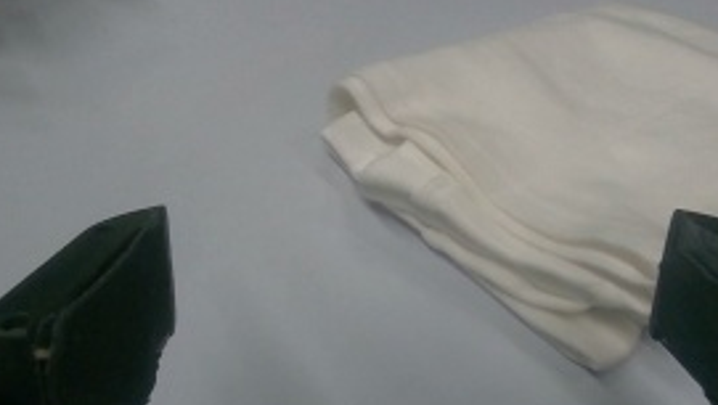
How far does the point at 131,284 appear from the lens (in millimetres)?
76

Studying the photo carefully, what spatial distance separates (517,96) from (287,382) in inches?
5.01

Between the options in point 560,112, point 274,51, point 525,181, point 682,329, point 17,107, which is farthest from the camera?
point 274,51

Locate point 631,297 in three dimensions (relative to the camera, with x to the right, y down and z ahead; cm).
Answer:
(6.9, 2.4, 14.5)

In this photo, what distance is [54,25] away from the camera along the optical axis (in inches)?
12.38

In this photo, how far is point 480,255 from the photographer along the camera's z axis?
0.570ft

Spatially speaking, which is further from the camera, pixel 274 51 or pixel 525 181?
pixel 274 51

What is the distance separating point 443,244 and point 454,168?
0.025 m

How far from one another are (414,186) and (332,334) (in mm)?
51

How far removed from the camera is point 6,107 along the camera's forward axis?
0.257 meters

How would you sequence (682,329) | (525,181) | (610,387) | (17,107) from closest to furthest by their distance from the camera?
1. (682,329)
2. (610,387)
3. (525,181)
4. (17,107)

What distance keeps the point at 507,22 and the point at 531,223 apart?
0.183 meters

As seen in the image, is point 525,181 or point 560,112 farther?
point 560,112

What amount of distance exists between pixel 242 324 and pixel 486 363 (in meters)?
0.072

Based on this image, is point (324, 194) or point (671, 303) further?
point (324, 194)

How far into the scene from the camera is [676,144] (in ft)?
0.613

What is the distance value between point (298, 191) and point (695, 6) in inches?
10.37

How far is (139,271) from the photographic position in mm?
79

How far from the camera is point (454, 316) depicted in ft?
0.570

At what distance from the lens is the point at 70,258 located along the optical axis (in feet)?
0.242

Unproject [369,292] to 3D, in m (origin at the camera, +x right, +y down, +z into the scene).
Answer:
(0.003, 0.028, 0.180)

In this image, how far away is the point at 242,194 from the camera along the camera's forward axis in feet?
0.699

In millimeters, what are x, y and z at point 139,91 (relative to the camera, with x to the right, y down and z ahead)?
(-101, -51, 264)
